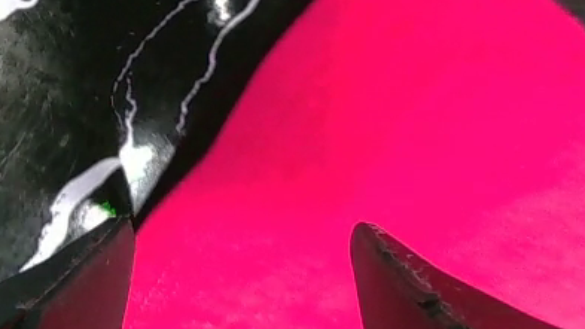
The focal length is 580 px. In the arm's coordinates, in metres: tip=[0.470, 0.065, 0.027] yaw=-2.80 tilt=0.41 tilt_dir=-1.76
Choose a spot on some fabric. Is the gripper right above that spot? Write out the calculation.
Fabric: pixel (436, 106)
Where the gripper would land: (232, 210)
Error right in the image ≈ 0.056 m
Error up in the image ≈ 0.028 m
Image right, in the arm's axes = (cos(yaw), sin(yaw)) = (cos(-2.80), sin(-2.80)) = (-0.942, -0.335)
Image up, in the arm's axes = (-sin(yaw), cos(yaw)) = (0.335, -0.942)
Move = error right × image right + error up × image up = 0.056 × (-0.942, -0.335) + 0.028 × (0.335, -0.942) = (-0.043, -0.045) m
Target = tip + move = (0.470, 0.065) + (-0.043, -0.045) = (0.427, 0.020) m
Length of the move = √((-0.043)² + (-0.045)²) = 0.062 m
Lined up (within 0.02 m)? 0.062 ≥ 0.02, so no
